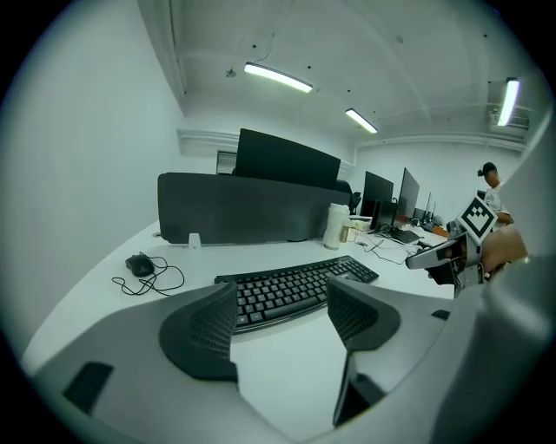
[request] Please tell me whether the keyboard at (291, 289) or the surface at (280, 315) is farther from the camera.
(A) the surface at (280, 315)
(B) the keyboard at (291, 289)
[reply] B
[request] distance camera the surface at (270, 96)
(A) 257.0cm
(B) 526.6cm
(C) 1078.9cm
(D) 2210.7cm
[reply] A
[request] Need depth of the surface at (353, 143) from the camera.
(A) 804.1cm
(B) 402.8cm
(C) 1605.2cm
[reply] B
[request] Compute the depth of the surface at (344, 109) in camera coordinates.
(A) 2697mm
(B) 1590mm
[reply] A
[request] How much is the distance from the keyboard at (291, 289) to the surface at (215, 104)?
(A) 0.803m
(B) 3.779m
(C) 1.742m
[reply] B
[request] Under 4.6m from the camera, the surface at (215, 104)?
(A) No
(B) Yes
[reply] B
